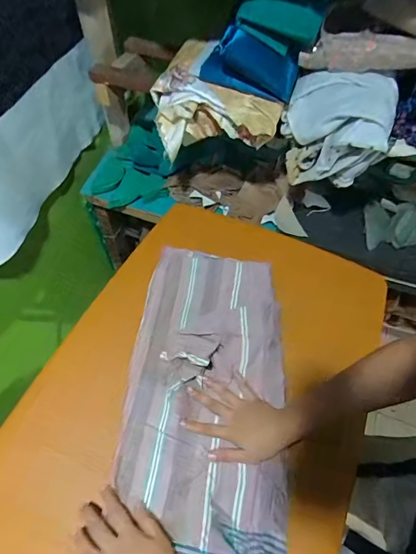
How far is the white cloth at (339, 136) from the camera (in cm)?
65.7
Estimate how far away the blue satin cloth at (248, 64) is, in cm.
62.9
